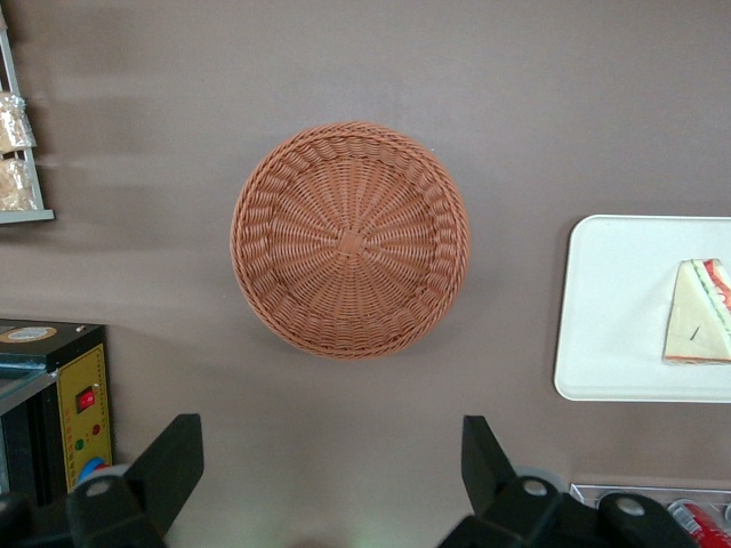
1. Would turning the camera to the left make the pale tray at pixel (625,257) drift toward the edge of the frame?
yes
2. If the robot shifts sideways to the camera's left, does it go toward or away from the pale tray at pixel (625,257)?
away from
